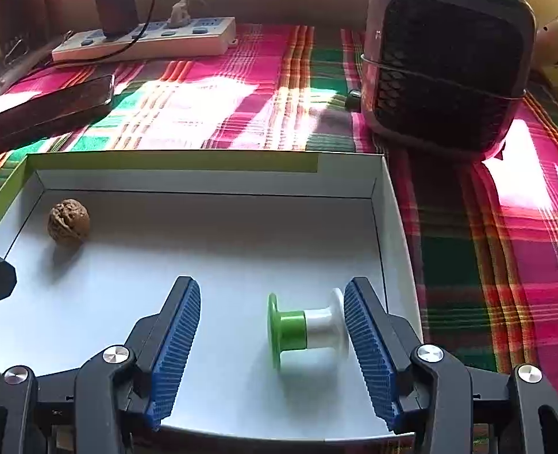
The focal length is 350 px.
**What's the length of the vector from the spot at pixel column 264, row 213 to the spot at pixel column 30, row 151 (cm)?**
Approximately 23.1 cm.

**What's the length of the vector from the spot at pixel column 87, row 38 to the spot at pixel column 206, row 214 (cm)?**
Approximately 38.1 cm.

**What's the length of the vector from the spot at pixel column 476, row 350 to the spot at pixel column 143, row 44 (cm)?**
Approximately 43.4 cm.

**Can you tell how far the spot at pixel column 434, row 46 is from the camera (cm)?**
18.3 cm, roughly.

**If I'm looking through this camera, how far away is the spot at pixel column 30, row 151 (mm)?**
Looks like 258 mm.

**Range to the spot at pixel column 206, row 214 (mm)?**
Roughly 207 mm.

